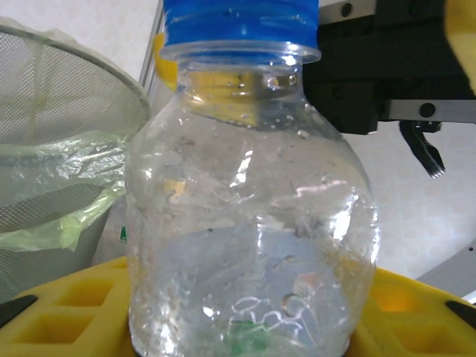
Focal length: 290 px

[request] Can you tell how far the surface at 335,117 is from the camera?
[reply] 14.0 centimetres
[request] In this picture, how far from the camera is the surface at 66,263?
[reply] 34.7 centimetres
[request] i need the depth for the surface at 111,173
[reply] 25.0 centimetres
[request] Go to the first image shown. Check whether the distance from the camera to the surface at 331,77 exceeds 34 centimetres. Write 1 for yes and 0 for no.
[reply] 0
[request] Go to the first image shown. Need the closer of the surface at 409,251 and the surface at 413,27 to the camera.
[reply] the surface at 413,27
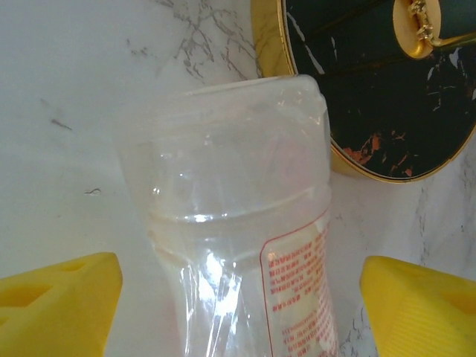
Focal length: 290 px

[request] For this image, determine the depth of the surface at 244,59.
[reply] 12.1 centimetres
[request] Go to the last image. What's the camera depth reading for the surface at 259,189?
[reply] 6.4 centimetres
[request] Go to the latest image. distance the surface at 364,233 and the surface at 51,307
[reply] 15.3 centimetres
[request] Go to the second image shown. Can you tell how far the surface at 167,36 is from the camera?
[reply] 10.7 centimetres
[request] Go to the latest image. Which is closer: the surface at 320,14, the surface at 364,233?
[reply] the surface at 320,14
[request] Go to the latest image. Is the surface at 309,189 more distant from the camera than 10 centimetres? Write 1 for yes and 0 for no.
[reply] 0
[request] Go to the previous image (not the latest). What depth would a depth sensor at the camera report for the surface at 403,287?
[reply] 6.9 centimetres
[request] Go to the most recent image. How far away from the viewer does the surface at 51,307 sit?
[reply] 6.3 centimetres
